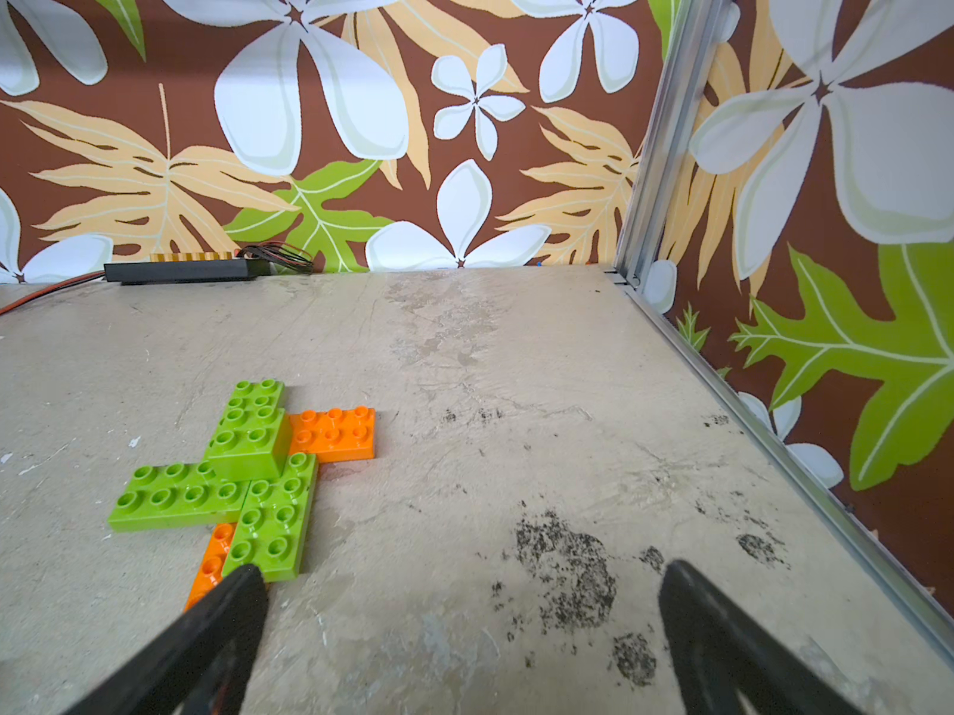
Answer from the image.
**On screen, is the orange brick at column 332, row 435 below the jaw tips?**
No

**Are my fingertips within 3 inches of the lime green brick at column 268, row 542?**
No

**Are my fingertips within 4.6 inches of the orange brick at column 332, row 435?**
No

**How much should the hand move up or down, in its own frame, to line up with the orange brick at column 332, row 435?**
Down 2.4 inches

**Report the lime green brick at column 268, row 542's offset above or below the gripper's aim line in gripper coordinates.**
Down 2.7 inches

